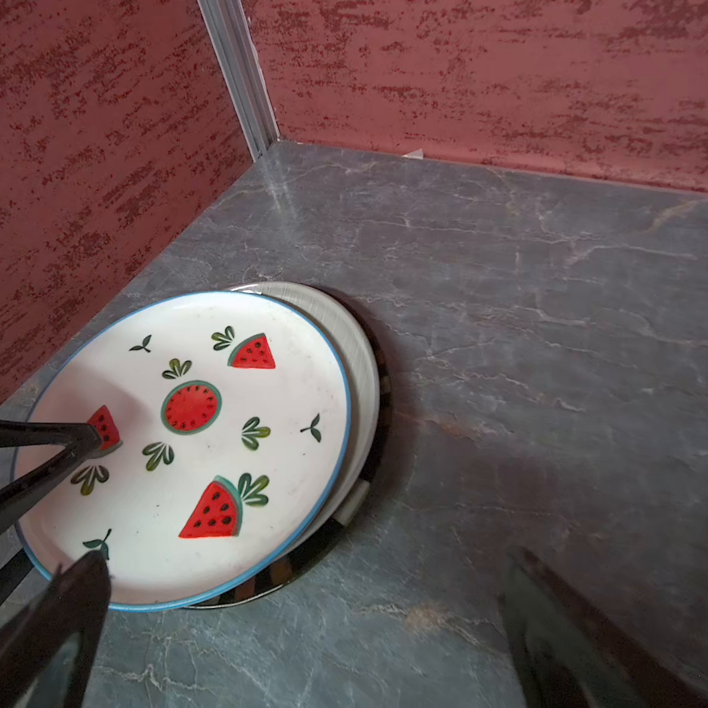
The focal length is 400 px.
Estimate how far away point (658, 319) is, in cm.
25.7
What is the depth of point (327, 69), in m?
0.455
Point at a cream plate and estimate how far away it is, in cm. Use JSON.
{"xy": [216, 377], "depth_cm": 29.2}
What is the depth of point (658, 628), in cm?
17.7
